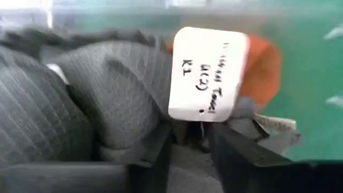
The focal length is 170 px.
distance, fingertips to the dark grey towel near 123,91 = 46 millimeters
gripper-frame offset to the tag near 209,75 = 8 millimeters to the right / 36 millimeters up / 9 millimeters back
